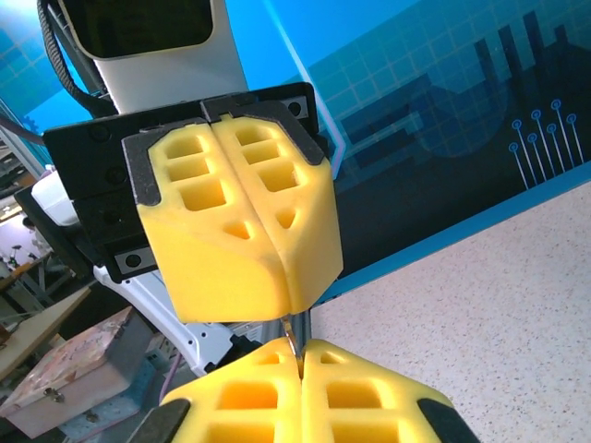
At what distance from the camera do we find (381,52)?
0.640m

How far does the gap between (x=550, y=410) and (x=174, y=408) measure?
1.443ft

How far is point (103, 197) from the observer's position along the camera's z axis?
0.422ft

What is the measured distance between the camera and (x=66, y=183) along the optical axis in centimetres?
12.0

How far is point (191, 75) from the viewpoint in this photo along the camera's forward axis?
0.437 feet

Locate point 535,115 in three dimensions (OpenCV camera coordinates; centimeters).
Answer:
(45.1, -20.7, 67.6)

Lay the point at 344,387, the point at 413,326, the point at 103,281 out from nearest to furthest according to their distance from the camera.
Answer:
1. the point at 344,387
2. the point at 103,281
3. the point at 413,326

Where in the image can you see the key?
[290,333]

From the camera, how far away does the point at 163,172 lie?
0.305 feet

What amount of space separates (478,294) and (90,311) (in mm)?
1961

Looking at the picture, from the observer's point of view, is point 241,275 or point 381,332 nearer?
point 241,275

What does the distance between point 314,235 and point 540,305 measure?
513 millimetres

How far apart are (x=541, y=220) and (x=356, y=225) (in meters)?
0.329

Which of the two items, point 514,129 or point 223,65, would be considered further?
point 514,129

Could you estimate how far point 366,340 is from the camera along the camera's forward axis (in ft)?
1.915

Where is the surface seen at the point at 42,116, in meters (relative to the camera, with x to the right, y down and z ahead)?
(-0.488, -0.209, 0.688)

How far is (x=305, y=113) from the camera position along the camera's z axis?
0.154 metres

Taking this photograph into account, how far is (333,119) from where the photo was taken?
2.244 ft
